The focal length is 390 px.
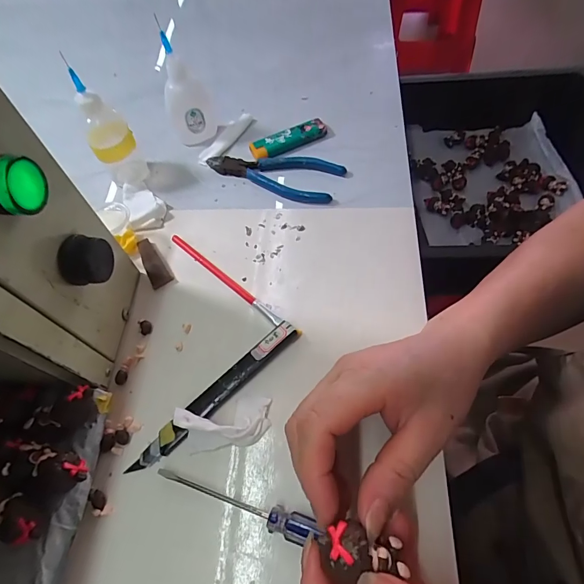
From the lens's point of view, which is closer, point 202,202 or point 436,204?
point 202,202

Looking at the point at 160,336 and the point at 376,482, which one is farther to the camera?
the point at 160,336

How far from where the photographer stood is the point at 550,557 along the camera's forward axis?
256 millimetres

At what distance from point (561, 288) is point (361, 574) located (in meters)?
0.239

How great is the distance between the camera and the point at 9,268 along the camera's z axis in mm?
199

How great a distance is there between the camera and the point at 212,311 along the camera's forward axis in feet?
1.018

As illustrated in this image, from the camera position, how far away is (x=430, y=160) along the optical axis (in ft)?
2.420

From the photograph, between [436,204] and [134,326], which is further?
[436,204]

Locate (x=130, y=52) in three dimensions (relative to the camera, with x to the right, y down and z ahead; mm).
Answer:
(-204, -304, 494)

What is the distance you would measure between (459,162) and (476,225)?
0.133 meters

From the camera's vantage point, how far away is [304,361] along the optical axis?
287 mm

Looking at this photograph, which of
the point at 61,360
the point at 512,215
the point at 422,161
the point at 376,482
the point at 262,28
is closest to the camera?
the point at 376,482

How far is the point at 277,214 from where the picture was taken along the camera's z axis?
35.2 centimetres

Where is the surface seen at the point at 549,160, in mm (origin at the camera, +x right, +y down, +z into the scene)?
(461, -235, 698)

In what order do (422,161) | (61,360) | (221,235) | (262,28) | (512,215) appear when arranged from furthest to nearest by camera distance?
(422,161) → (512,215) → (262,28) → (221,235) → (61,360)

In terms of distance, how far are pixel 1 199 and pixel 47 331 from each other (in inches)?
3.15

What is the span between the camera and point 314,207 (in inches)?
13.95

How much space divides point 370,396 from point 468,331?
8.4 centimetres

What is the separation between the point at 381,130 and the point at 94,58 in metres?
0.405

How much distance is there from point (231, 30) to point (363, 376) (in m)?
0.415

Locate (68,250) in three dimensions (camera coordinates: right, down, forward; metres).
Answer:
(-0.134, -0.025, 0.235)

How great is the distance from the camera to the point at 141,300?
322 millimetres

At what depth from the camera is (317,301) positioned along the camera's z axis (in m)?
0.310
